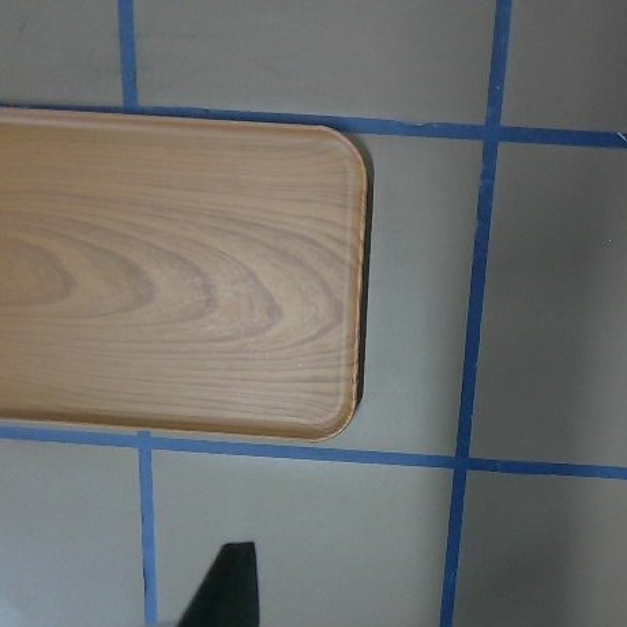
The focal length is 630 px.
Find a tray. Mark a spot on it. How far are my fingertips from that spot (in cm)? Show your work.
Where the fingertips would meet: at (445, 556), depth ~ 16.0 cm
Tray: at (161, 271), depth ~ 45.1 cm
Forward = object depth - fingertip depth = 45.1 - 16.0 = 29.1 cm
Right of the fingertips ~ -18.0 cm
Down from the fingertips ~ -9.9 cm
Total distance = sqrt(forward**2 + right**2 + down**2) = sqrt(29.1**2 + (-18.0)**2 + (-9.9)**2) = 35.6 cm
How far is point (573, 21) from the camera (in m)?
0.404
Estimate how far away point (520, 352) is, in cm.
45.9
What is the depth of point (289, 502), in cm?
49.4
